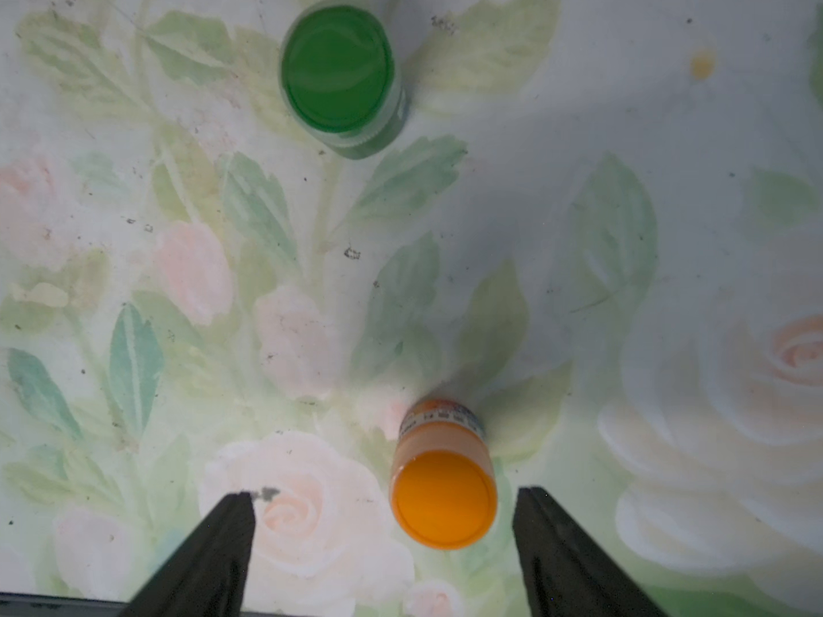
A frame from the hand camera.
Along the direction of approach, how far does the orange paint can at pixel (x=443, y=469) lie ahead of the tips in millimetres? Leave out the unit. 18
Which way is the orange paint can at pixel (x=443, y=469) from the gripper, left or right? right
